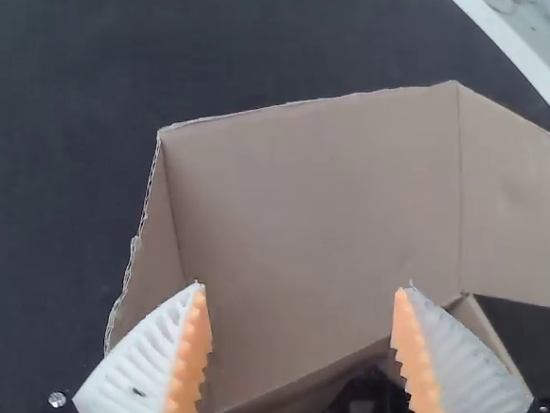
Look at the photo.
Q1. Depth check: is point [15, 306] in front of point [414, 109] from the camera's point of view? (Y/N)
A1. N

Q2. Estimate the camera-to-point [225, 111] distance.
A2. 45.4 centimeters

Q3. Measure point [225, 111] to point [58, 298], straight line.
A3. 22.5 centimeters

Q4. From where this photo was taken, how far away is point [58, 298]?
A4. 31.6 centimeters

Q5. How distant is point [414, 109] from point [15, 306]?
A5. 27.5 centimeters

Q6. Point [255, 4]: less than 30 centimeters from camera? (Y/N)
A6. N

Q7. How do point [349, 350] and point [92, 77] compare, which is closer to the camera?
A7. Point [349, 350]

